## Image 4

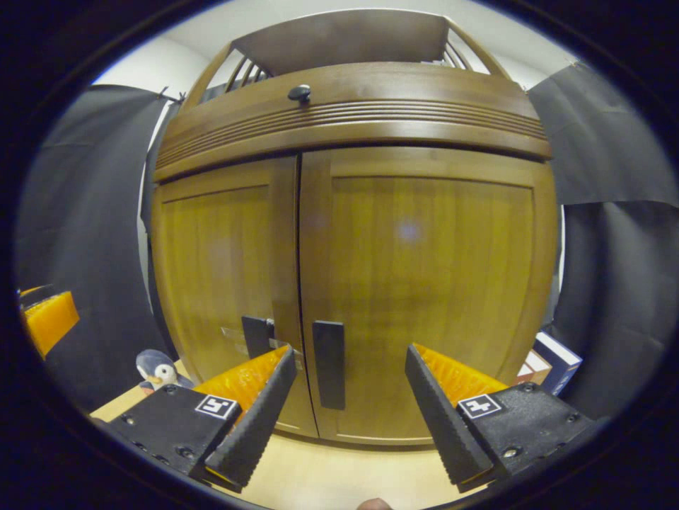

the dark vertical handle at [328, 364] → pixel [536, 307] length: 9.6 inches
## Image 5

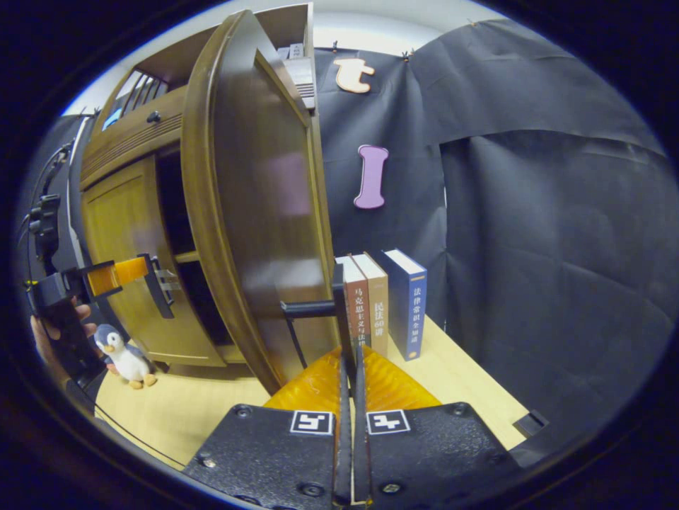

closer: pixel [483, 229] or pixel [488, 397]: pixel [488, 397]
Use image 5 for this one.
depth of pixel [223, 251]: 3.6 inches
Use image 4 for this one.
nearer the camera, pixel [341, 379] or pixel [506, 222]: pixel [506, 222]
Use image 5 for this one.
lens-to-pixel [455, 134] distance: 26.4 inches
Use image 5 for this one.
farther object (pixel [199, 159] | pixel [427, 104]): pixel [427, 104]
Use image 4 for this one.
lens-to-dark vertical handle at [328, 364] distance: 8.6 inches
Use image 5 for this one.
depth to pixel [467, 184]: 27.5 inches
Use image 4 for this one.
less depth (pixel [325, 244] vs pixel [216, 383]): pixel [216, 383]
